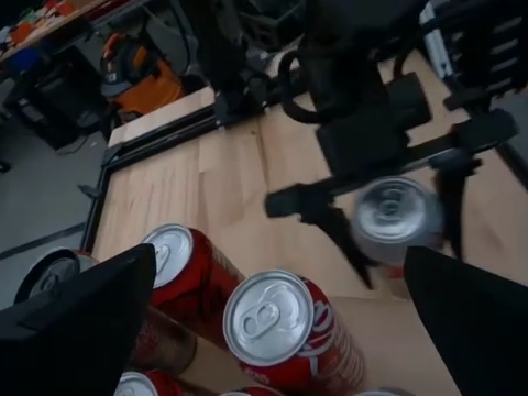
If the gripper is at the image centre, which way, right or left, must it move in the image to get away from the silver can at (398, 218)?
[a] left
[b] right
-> [a] left
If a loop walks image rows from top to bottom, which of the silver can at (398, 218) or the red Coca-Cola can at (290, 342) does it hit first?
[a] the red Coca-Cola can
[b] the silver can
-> [b] the silver can
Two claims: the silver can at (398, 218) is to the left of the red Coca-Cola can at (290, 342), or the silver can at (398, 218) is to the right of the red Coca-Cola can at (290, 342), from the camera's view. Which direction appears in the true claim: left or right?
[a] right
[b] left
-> [a] right
